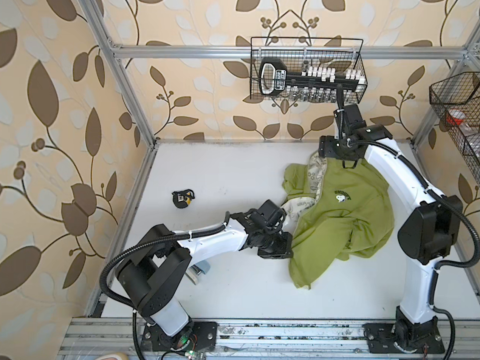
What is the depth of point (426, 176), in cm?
117.8
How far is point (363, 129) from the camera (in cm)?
66.3
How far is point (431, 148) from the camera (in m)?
1.177
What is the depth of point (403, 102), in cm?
111.4
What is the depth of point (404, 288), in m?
0.644
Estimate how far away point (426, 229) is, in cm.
51.7
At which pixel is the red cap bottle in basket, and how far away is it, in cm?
(456, 117), 82.2 cm
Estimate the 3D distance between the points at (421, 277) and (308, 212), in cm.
42.1
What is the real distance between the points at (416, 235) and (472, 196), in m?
0.583
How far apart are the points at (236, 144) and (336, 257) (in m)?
0.630
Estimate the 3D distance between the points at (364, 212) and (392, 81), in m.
0.508
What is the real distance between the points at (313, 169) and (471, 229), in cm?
67.3
